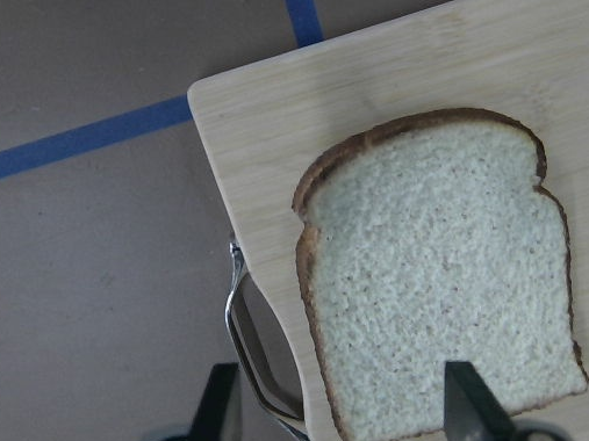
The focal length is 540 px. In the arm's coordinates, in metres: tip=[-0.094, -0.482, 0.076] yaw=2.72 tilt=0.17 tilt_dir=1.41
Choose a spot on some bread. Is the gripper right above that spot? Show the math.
Bread: at (433, 246)
Spot straight below the gripper: (325, 309)
Offset right in the picture: about 0.041 m
Offset up in the picture: about 0.024 m
Picture right, in the arm's axes = (cos(yaw), sin(yaw)) = (cos(2.72), sin(2.72)) = (-0.912, 0.409)
Picture up, in the arm's axes = (-sin(yaw), cos(yaw)) = (-0.409, -0.912)
Move = offset right * picture right + offset up * picture up = 0.041 * (-0.912, 0.409) + 0.024 * (-0.409, -0.912) = (-0.047, -0.005) m
New position = tip + move = (-0.094, -0.482) + (-0.047, -0.005) = (-0.141, -0.487) m
Length of the move = sqrt((-0.047)^2 + (-0.005)^2) = 0.047 m
Lined up (within 0.02 m)? 0.047 >= 0.02, so no
